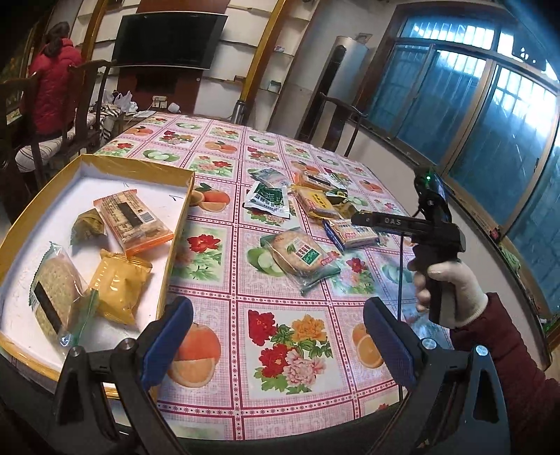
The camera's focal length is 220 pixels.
(1) Tell me: point column 299, row 243 or point column 272, row 106, which is nearer the camera?
Solution: point column 299, row 243
(2) What is the direct line distance between point column 230, row 238 and point column 359, row 158?
Solution: 186.4 centimeters
(3) Estimate the distance between the camera and point column 230, row 238.
Solution: 28.6 centimeters
(4) Where along the depth axis is point column 420, row 280, counting from the camera?
Solution: 22.5 centimeters
(5) When you look at this photo, can you tell me which of the two, point column 173, row 154 or point column 359, row 158, is positioned farther away from the camera that took it?
Solution: point column 359, row 158
(6) What is the depth value of point column 238, row 249?
Solution: 27.6 centimeters
(7) Q: distance between point column 420, row 280 and point column 238, row 249?
Solution: 23.9 centimeters
(8) Estimate the real-world distance between point column 272, row 106 and point column 173, row 154.
Solution: 208.9 centimeters
